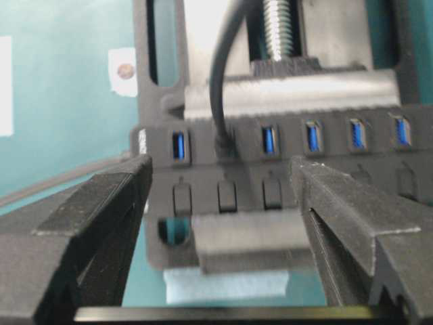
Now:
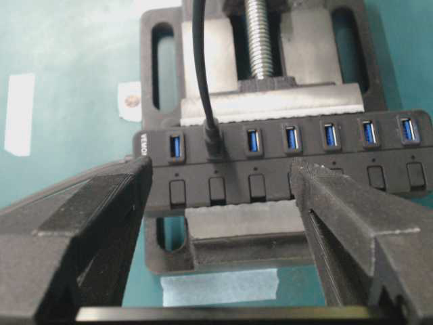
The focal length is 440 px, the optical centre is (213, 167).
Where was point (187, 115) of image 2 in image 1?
[191, 106]
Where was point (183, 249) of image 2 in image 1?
[187, 244]
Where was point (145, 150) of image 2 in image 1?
[144, 148]
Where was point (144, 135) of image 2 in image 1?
[142, 131]
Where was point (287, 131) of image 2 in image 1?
[308, 128]
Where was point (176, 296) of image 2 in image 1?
[181, 291]
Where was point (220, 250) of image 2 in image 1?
[230, 262]
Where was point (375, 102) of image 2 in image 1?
[403, 78]
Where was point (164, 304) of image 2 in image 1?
[168, 298]
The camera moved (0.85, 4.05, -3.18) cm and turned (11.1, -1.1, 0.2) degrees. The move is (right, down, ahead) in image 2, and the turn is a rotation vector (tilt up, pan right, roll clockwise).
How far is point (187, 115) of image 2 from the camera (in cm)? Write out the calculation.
In image 1: (191, 106)
Lens distortion: small
With the camera's turn undone = (191, 106) rotated by (-11.1, 1.1, -0.2) degrees = (200, 192)
Parallax in y = 192 − 115 = 77 px
Pixels from centre = 192 − 167 = 25 px
Depth = (focal length × move down − pixels from centre × move ahead) / parallax = (440 × 4.05 − 25 × (-3.18)) / 77 = (1782 − (-79.5)) / 77 = 1861.5 / 77 = 24.2 cm
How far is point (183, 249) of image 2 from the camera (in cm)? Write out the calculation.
In image 1: (187, 244)
Lens distortion: small
With the camera's turn undone = (187, 244) rotated by (-11.1, 1.1, -0.2) degrees = (195, 336)
Parallax in y = 336 − 249 = 87 px
Pixels from centre = 336 − 167 = 169 px
Depth = (focal length × move down − pixels from centre × move ahead) / parallax = (440 × 4.05 − 169 × (-3.18)) / 87 = (1782 − (-537.42)) / 87 = 2319.42 / 87 = 26.7 cm
